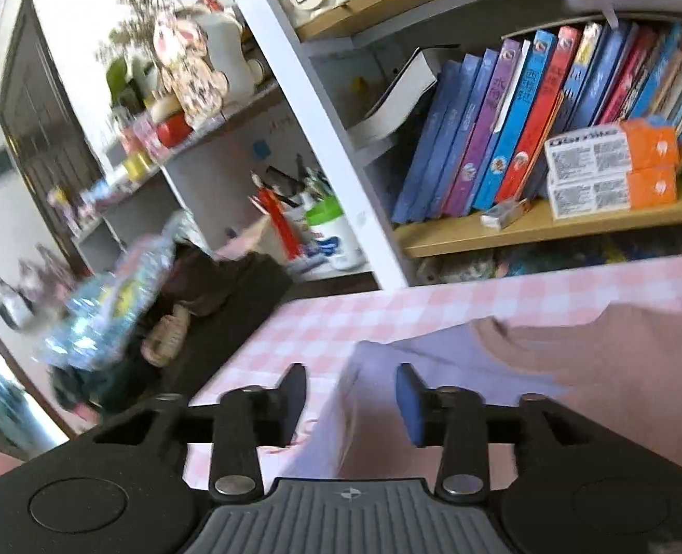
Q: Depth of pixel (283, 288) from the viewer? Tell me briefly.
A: From where the picture was taken, pixel (283, 288) is about 62.7 cm away.
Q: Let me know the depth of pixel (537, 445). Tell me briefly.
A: In camera coordinates, pixel (537, 445) has a depth of 6.2 cm.
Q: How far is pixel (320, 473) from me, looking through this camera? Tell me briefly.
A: Looking through the camera, pixel (320, 473) is about 25.7 cm away.
